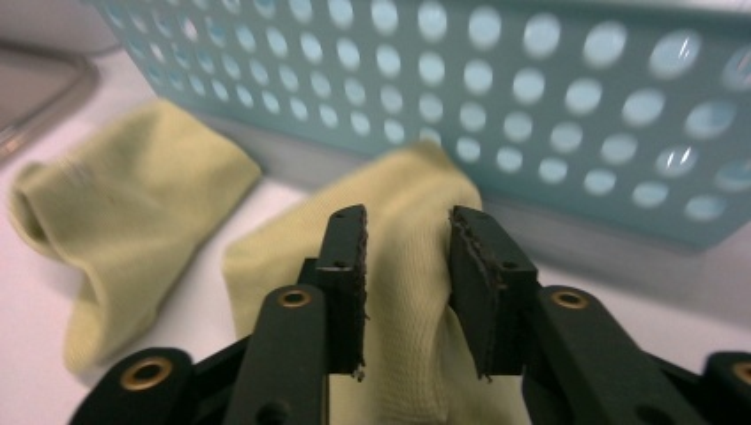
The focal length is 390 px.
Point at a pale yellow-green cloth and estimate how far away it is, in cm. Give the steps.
Location: (117, 208)
Edges: (66, 262), (255, 164)
Span in pixels = sqrt((255 - 66)**2 + (262 - 164)**2) = 213 px
Physical span ~ 7.8 cm
Depth = focal length * physical span / span in pixels = 390 * 7.8 / 213 = 14.3 cm
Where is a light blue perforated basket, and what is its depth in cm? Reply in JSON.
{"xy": [578, 98], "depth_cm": 10.8}
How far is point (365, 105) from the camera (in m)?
0.147
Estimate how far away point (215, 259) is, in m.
0.143
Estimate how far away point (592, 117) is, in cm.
11.1
